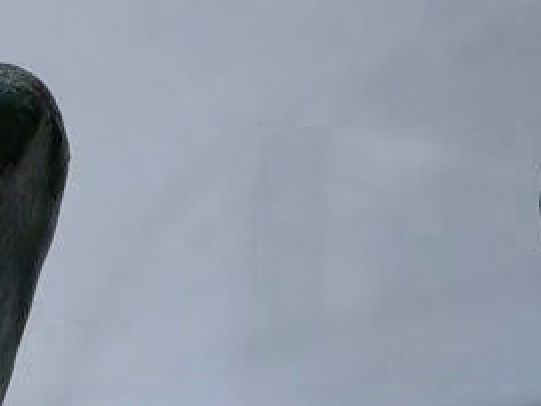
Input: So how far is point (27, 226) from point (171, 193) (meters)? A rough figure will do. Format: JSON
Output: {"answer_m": 0.17}
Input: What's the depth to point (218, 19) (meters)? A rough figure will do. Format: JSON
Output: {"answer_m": 0.33}
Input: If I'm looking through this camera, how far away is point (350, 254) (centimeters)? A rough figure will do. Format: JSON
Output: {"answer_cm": 23}
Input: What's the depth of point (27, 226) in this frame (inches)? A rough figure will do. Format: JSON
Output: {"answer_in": 4}
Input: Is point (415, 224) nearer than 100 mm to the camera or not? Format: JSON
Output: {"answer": false}
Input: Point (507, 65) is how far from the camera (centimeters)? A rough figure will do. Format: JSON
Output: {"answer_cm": 27}
